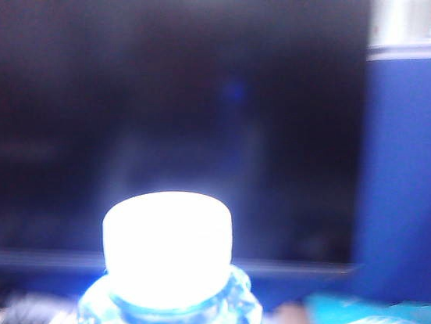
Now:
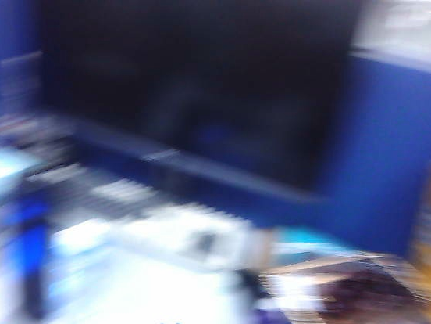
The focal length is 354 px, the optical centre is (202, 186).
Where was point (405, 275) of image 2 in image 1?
out of view
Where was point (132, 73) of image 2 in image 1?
[44, 167]
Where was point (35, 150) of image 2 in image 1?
out of view
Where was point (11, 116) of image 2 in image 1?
out of view
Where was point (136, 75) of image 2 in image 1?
[51, 168]
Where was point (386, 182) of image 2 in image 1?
[419, 210]
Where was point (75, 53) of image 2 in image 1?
out of view
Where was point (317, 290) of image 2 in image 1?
out of view
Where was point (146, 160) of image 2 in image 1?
hidden
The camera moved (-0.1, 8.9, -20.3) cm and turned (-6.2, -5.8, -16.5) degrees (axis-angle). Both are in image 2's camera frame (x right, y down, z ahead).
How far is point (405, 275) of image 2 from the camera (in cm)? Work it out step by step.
In image 1: out of view, so can't triangulate
Depth: about 55.9 cm
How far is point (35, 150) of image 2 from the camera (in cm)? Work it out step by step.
In image 1: out of view, so can't triangulate
Depth: about 83.0 cm
